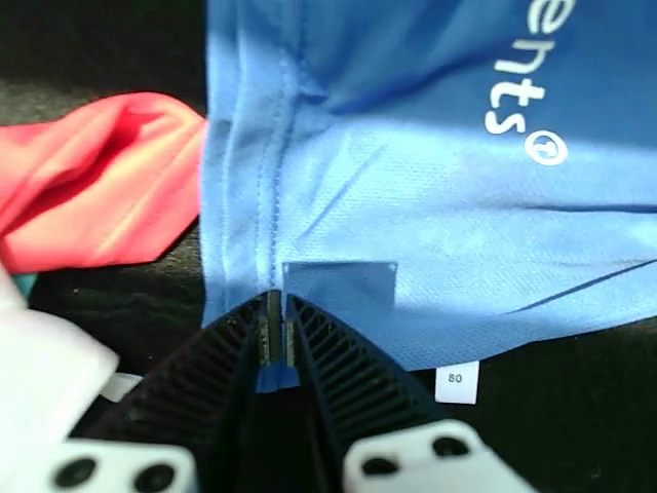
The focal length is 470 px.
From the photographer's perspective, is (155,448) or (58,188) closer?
(155,448)

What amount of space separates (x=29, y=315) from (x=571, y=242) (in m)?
0.176

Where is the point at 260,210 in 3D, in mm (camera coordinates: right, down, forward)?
(-18, -9, 145)

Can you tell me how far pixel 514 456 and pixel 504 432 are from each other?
0.012 metres

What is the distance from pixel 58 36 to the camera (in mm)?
137

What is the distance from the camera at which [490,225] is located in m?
0.152

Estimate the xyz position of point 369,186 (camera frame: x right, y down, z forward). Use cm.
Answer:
(1.6, -1.7, 14.7)

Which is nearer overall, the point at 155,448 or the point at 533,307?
the point at 155,448

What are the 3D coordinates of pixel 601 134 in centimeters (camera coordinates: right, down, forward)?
(8.8, -3.3, 14.6)

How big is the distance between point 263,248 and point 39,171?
7.1 centimetres

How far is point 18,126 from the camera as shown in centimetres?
14.2

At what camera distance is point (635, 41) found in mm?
140

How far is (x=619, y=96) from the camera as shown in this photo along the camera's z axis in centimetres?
14.4

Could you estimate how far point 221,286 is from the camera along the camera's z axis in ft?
0.488

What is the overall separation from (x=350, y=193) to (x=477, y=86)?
51 millimetres

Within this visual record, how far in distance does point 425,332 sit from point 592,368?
0.220 ft

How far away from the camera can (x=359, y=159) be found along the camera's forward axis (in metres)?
0.147

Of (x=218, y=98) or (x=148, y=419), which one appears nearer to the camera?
(x=148, y=419)

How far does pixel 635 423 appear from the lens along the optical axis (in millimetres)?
175

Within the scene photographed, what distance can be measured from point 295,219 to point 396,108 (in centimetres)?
4.7

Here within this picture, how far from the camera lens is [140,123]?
0.472 ft
